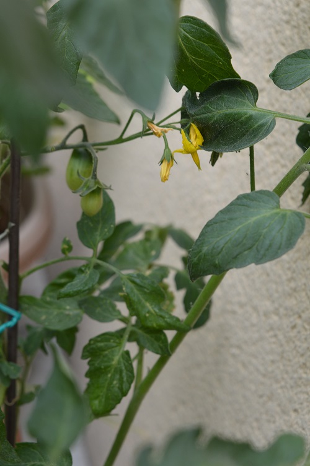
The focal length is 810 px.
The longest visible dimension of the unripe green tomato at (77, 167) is 32 mm.
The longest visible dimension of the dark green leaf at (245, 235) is 73 mm.
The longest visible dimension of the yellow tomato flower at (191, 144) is 31 mm.
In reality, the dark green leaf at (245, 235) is 41 mm wide.
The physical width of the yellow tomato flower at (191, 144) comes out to 19 mm.
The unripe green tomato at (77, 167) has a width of 18 mm.
